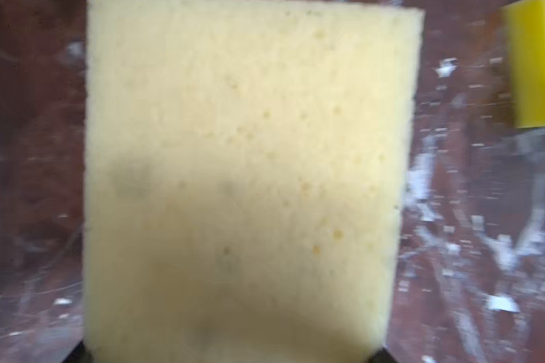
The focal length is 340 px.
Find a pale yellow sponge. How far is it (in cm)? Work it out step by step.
Pixel: (244, 155)
Opposite edges: (84, 217), (398, 236)
Size in the image = sqrt((398 - 84)^2 + (236 - 217)^2) = 315 px
Actual size ≈ 6.8 cm
Distance from the camera = focal length * actual size / size in the image = 340 * 6.8 / 315 = 7.3 cm
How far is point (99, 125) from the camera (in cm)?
7.3
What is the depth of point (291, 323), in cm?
7.4
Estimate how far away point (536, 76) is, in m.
0.241
